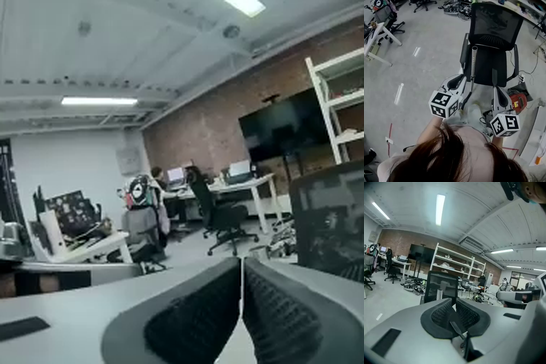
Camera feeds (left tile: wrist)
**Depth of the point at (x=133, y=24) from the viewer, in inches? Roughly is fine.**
91 in

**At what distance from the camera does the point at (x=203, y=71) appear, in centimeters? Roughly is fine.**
398 cm

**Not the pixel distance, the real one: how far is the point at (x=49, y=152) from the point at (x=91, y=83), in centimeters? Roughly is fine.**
204 cm

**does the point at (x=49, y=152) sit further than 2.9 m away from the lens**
yes

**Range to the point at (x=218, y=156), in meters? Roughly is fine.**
4.19 m

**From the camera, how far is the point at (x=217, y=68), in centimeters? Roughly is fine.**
375 cm

